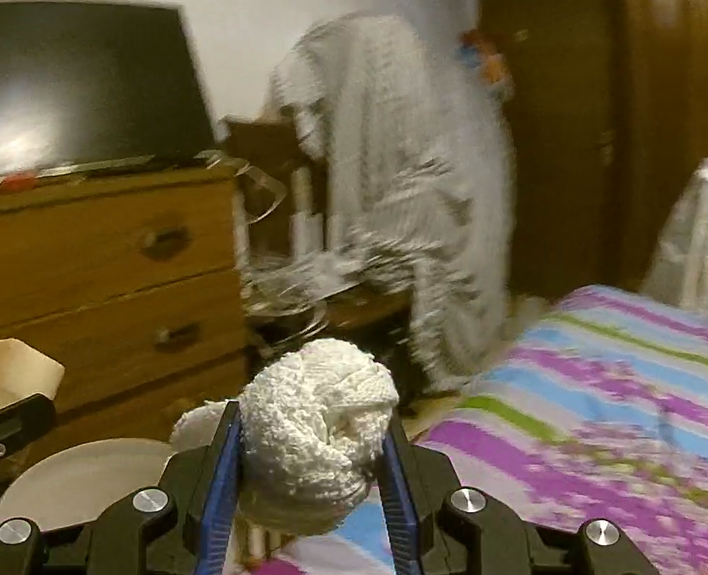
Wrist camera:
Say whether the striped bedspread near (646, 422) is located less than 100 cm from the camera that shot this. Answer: yes
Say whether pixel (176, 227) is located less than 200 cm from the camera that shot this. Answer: yes
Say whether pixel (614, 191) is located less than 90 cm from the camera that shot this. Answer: no
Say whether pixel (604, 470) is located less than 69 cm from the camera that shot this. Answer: yes
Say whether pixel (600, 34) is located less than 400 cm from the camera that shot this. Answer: yes
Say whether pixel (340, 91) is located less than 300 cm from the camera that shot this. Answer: yes
